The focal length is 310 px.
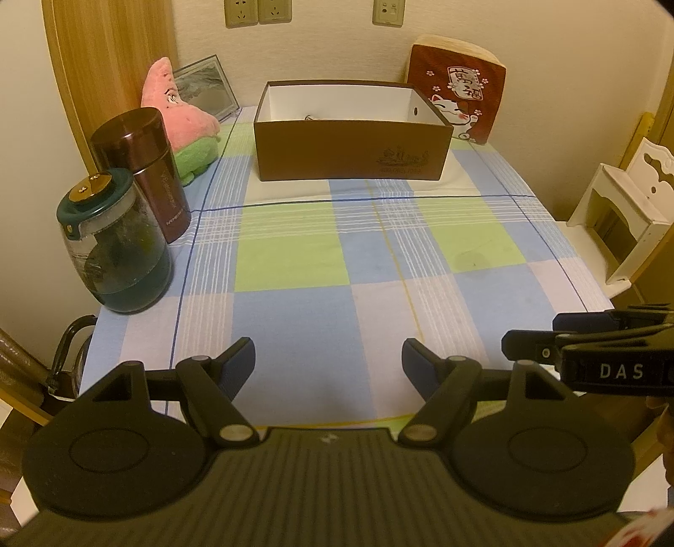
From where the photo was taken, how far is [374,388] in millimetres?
309

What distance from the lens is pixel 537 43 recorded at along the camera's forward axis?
2.147ft

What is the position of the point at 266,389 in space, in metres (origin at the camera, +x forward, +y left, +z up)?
(0.306, 0.066, -0.126)

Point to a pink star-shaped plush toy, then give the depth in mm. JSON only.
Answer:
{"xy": [179, 120], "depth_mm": 453}

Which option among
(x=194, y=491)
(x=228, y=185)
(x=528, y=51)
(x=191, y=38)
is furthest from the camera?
(x=528, y=51)

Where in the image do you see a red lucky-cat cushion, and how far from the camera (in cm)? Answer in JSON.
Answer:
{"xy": [459, 101], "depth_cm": 62.5}

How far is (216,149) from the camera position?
21.95 inches

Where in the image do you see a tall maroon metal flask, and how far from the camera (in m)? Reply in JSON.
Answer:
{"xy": [145, 168], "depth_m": 0.342}

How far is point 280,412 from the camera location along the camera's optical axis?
290 millimetres

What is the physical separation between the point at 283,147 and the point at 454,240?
31.5cm

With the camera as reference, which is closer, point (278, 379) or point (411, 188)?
point (278, 379)

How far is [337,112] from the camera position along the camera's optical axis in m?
0.679

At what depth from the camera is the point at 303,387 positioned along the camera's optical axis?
0.308 metres

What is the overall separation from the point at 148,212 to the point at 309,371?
0.257 m

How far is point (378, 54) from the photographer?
2.340 ft

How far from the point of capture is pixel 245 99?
0.765 metres

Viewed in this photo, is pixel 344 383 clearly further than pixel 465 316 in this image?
No

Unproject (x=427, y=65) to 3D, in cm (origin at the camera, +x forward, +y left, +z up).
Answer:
(58.5, -22.5, 46.4)

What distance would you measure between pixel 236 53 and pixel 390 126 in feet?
1.678

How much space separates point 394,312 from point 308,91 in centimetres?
53.5
